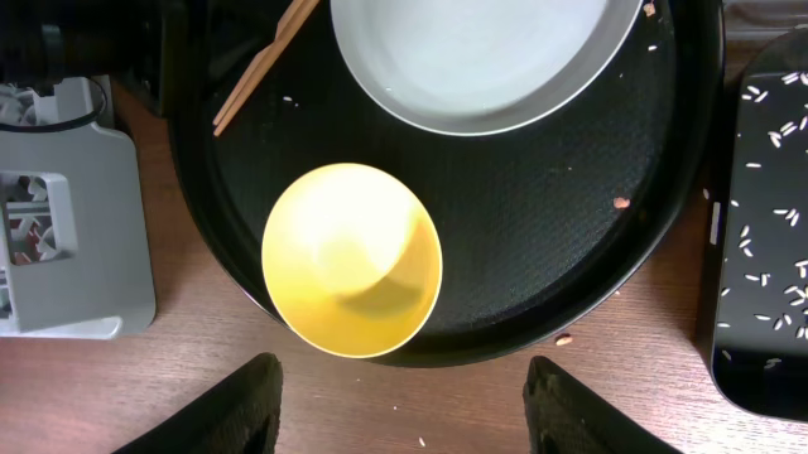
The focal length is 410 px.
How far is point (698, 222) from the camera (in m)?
0.242
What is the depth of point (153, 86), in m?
0.217
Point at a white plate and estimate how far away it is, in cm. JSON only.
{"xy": [470, 64], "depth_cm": 26.7}
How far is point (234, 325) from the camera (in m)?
0.344
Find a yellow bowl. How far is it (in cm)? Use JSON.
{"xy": [351, 260], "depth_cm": 28.6}
